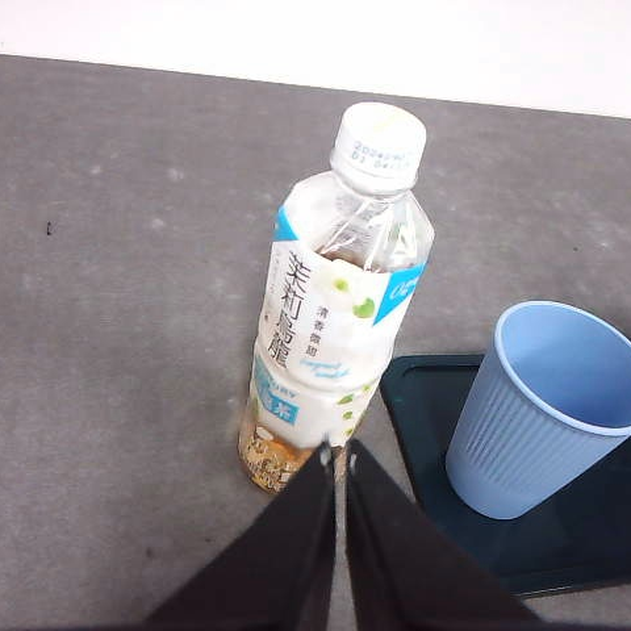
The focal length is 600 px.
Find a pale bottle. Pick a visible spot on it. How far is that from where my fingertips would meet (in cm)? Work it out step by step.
Where the fingertips would meet: pixel (345, 459), depth ≈ 12.3 cm
Pale bottle: pixel (339, 316), depth ≈ 24.1 cm
Forward = object depth − fingertip depth = 24.1 − 12.3 = 11.8 cm
Right of the fingertips ≈ -0.2 cm
Down from the fingertips ≈ -3.0 cm
Straight-line distance = √(forward² + right² + down²) = √(11.8² + (-0.2)² + (-3.0)²) = 12.2 cm
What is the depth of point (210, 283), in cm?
43.4
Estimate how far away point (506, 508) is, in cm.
33.2
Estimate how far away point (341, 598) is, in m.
0.300
